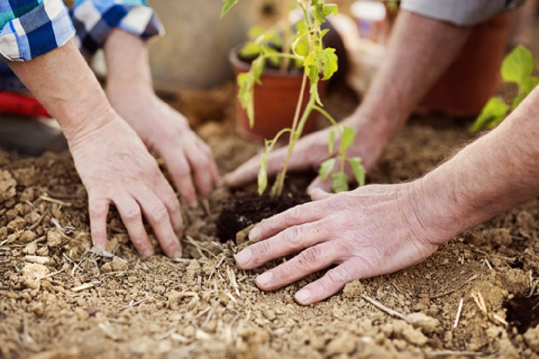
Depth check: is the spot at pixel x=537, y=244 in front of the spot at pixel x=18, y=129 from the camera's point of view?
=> Yes
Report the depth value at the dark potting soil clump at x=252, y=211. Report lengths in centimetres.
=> Approximately 76 centimetres
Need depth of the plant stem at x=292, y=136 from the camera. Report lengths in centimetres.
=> Approximately 76 centimetres
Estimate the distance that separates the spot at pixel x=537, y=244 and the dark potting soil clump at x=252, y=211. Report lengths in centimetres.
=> Approximately 26 centimetres
